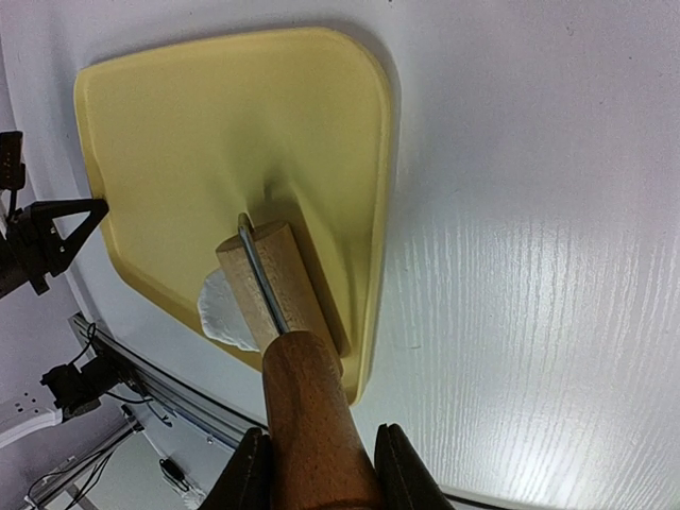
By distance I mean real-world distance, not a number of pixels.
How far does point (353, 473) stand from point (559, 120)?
4.67 inches

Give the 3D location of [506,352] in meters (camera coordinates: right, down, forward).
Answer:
(0.079, 0.044, 0.151)

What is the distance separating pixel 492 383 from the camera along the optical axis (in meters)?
0.163

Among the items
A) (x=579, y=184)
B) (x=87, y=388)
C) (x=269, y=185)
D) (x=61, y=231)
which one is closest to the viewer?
(x=579, y=184)

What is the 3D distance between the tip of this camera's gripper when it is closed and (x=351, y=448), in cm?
2.0

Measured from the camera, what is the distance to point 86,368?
0.525 metres

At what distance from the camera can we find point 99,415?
0.705 metres

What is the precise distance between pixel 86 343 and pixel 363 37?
0.793 meters

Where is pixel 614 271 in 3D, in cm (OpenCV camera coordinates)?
(10.5, 0.6, 10.9)

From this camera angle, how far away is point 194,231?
0.233 meters

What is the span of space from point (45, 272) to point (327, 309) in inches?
11.19

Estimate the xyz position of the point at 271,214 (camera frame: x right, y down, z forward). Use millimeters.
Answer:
(-32, -21, 186)

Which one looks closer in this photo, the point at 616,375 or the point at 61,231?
the point at 616,375

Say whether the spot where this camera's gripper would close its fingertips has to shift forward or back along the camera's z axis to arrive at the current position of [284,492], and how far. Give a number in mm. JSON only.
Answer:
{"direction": "back", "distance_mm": 30}

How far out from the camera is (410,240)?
0.153m

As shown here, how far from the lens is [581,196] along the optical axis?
0.348 ft

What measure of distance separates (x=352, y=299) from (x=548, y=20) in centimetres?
14.9

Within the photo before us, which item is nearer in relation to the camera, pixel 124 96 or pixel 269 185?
pixel 269 185

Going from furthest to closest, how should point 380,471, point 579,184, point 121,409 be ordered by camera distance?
point 121,409 → point 579,184 → point 380,471

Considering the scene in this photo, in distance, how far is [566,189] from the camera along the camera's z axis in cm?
10.8

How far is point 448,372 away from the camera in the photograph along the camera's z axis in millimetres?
176

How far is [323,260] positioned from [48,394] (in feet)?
1.857

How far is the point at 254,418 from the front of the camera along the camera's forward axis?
13.25 inches

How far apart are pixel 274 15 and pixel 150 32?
99 millimetres

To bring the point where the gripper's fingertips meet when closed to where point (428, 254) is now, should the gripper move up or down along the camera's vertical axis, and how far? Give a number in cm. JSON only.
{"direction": "up", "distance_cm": 5.2}

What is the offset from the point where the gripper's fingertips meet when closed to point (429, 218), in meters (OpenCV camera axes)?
(0.037, -0.066, 0.049)

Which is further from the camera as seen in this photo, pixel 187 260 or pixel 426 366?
pixel 187 260
